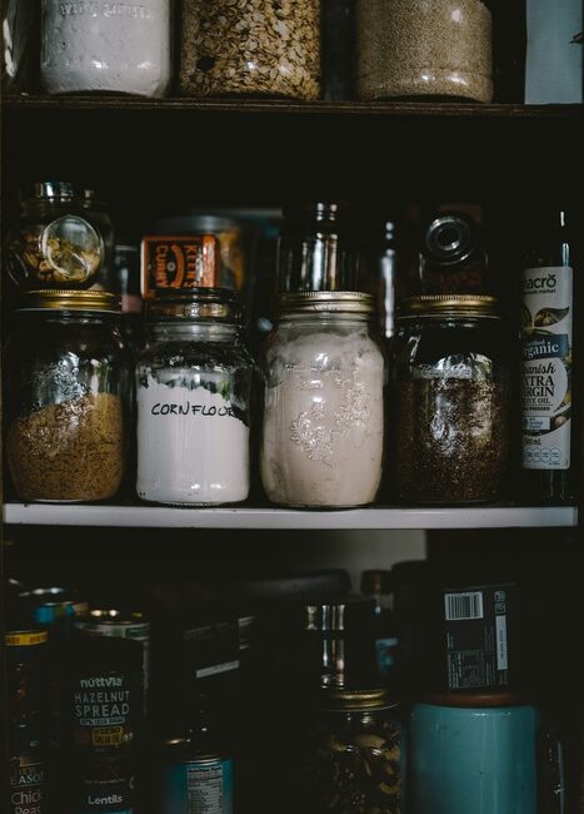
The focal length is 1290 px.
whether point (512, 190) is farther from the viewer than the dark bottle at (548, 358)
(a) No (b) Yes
b
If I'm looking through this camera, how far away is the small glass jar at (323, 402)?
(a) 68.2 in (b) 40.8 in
b
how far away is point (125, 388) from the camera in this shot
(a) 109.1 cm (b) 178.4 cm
a
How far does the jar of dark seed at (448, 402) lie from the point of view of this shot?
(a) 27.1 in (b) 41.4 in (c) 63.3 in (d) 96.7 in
b
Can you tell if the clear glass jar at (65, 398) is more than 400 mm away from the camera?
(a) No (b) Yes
b
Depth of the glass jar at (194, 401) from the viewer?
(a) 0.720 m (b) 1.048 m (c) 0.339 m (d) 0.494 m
b
